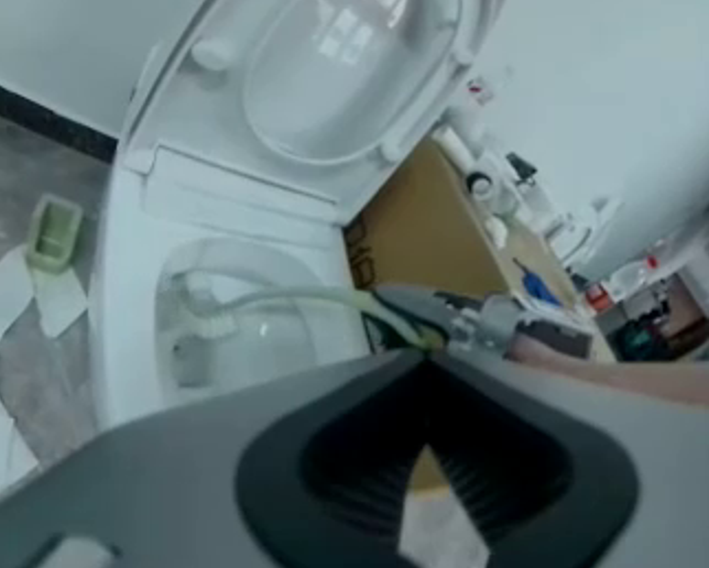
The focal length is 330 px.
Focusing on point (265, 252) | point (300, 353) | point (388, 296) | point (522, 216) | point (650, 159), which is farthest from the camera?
point (650, 159)

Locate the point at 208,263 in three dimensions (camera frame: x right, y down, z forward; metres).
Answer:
(-0.225, -0.025, 0.508)

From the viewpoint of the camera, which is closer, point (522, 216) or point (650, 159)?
point (522, 216)

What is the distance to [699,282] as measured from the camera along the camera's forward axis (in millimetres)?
3553

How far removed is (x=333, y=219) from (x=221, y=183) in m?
0.211

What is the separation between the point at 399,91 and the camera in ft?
1.463

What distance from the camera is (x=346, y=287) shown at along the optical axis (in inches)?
22.78

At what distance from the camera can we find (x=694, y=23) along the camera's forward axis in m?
0.552

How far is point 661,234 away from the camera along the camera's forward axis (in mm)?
2679

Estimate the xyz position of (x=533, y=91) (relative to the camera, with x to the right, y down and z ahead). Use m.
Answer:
(0.535, -0.566, 0.782)

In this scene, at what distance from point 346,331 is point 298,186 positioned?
0.797 feet

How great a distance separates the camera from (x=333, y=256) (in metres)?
0.590

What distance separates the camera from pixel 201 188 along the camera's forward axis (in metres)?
0.427

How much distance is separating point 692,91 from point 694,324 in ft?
14.110

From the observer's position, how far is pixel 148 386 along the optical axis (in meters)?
0.318

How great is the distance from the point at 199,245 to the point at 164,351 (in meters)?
0.249

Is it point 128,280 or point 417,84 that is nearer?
point 128,280

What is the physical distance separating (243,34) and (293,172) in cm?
22.6

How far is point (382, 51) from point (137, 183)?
0.386 m

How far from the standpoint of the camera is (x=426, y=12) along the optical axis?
367 mm

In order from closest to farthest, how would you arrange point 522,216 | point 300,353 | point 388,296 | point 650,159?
point 388,296, point 300,353, point 522,216, point 650,159

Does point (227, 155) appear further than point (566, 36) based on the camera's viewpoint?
No

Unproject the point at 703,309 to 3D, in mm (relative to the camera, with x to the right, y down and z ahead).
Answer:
(5093, 759, 3445)
